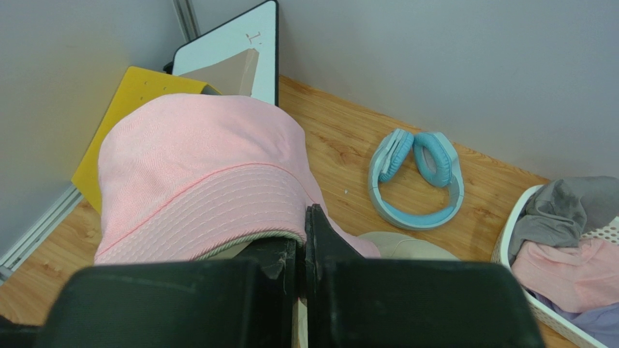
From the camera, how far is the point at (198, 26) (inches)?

31.5 inches

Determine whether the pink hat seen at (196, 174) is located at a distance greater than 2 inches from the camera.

yes

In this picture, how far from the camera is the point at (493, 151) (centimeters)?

69.9 centimeters

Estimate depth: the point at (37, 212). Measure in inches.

24.6 inches

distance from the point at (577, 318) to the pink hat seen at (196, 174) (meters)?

0.683 meters

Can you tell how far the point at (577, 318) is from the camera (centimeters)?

51.7 centimeters

